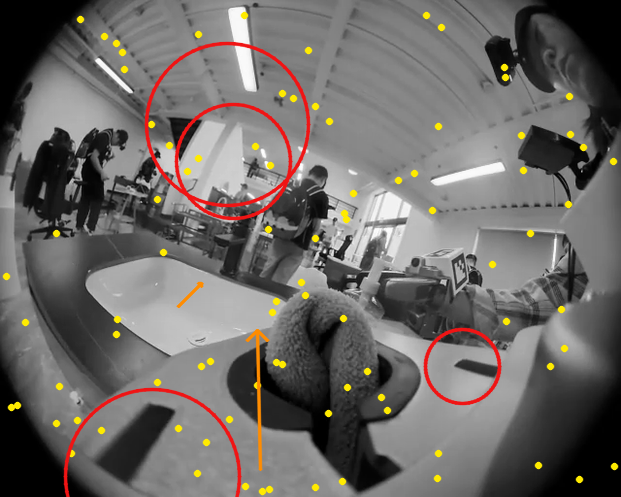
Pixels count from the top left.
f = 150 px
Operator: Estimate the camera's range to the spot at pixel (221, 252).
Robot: The camera is 8.3 ft from the spot at pixel (221, 252).
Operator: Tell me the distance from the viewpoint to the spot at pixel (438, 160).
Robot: 5.8 ft from the camera.
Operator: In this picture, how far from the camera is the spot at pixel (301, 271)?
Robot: Looks like 7.3 ft.
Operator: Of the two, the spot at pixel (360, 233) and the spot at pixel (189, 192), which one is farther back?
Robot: The farther one is the spot at pixel (360, 233).
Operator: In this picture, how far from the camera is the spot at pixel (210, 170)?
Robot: The camera is 7.3 ft from the spot at pixel (210, 170).
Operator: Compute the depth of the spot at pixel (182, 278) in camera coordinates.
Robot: Around 1.1 ft.
